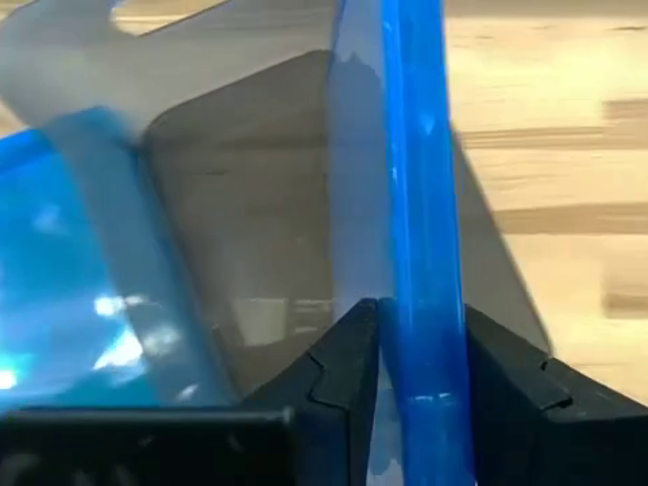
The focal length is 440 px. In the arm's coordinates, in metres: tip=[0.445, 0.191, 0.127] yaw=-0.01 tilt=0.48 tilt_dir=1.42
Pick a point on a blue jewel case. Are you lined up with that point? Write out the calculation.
Blue jewel case: pixel (413, 189)
Spot straight below the gripper: (419, 323)
Gap right in the picture: about -0.004 m
Gap up in the picture: about 0.027 m
Picture right, in the arm's axes = (cos(yaw), sin(yaw)) = (cos(-0.01), sin(-0.01)) = (1.000, -0.010)
Picture up, in the arm's axes = (-sin(yaw), cos(yaw)) = (0.010, 1.000)
Move = gap right * picture right + gap up * picture up = -0.004 * (1.000, -0.010) + 0.027 * (0.010, 1.000) = (-0.004, 0.027) m
Target = tip + move = (0.445, 0.191) + (-0.004, 0.027) = (0.441, 0.218) m
Distance to move = sqrt((-0.004)^2 + 0.027^2) = 0.027 m
Lined up (within 0.02 m)? 0.027 >= 0.02, so no
